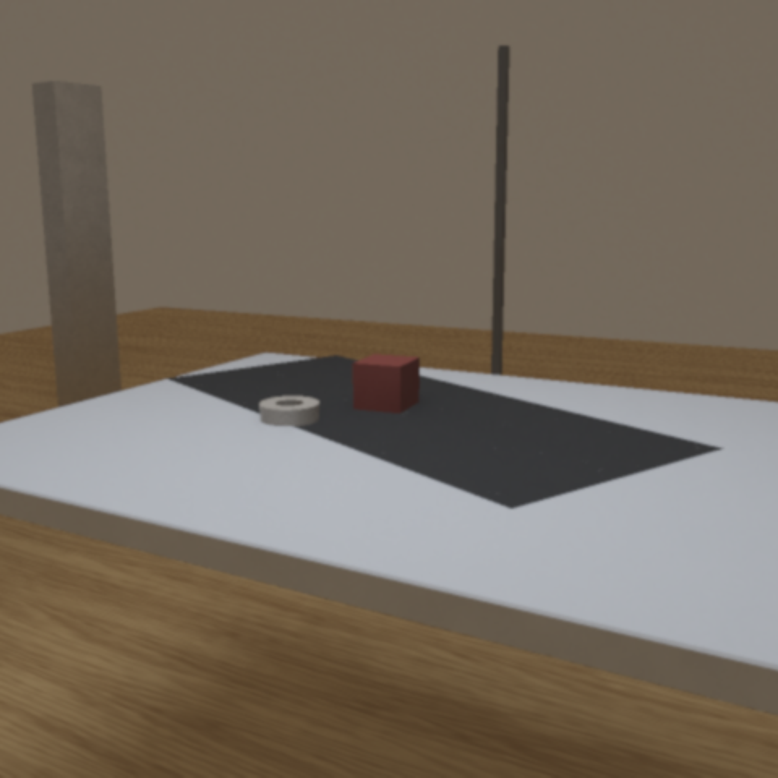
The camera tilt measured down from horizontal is 12 degrees.
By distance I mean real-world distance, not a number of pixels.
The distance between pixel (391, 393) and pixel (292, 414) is 12.5cm.
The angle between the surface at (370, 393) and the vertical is 0 degrees.
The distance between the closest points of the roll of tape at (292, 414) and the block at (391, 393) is 5.1cm.
